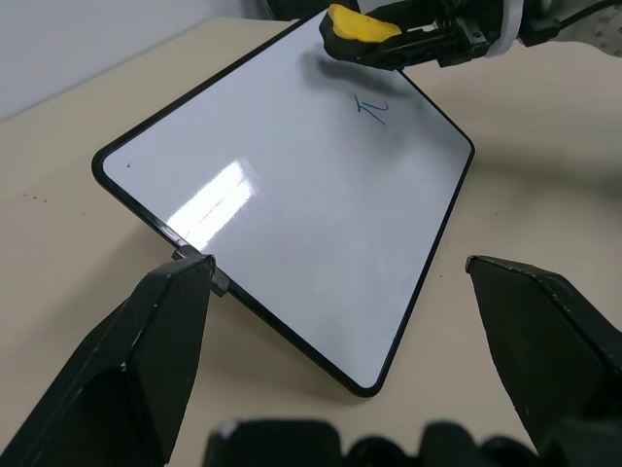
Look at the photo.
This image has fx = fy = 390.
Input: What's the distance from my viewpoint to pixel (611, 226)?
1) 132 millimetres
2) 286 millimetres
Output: 2
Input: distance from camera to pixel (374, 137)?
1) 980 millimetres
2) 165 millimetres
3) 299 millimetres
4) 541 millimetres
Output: 3
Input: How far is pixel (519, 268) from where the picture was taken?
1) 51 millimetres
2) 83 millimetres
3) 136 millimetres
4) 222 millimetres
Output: 2
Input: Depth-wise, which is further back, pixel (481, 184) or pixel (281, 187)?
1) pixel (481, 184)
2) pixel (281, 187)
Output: 1
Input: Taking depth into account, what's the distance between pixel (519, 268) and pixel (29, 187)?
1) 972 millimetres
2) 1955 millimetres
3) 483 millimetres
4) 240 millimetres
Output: 3
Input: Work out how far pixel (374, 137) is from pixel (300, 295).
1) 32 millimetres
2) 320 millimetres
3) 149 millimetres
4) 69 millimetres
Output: 3
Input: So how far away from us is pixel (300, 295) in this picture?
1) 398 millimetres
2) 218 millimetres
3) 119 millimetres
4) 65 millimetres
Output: 2
